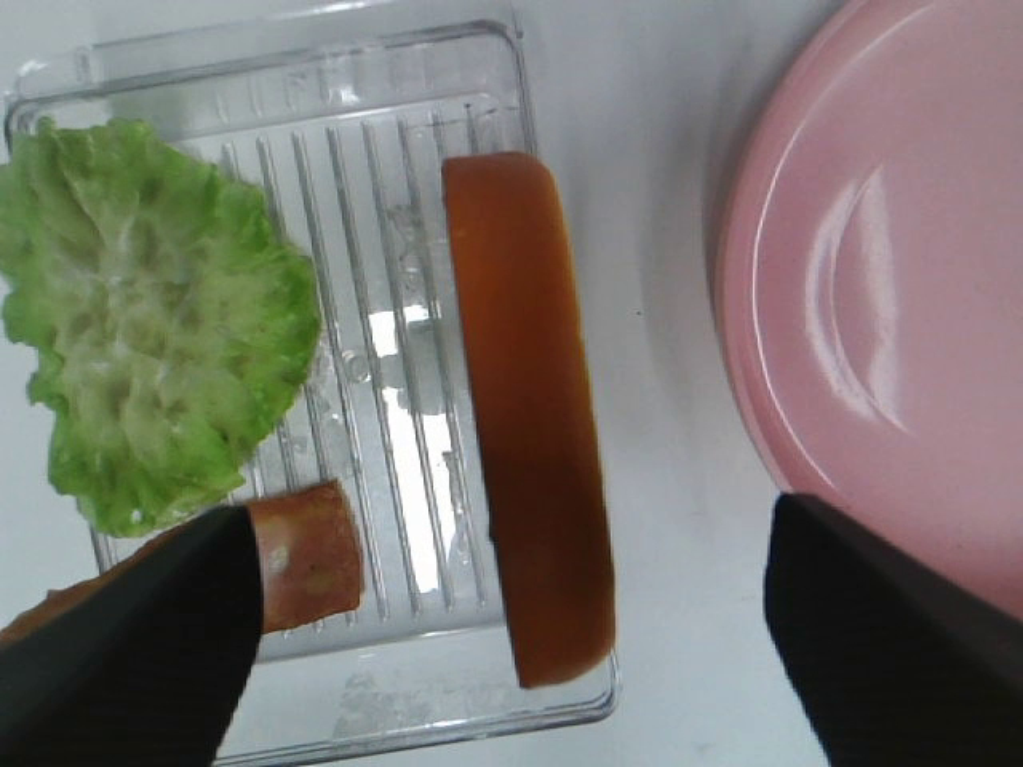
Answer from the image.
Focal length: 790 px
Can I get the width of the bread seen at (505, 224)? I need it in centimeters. 1.8
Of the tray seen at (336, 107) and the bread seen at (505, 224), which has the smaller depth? bread
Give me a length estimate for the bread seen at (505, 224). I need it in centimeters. 8.9
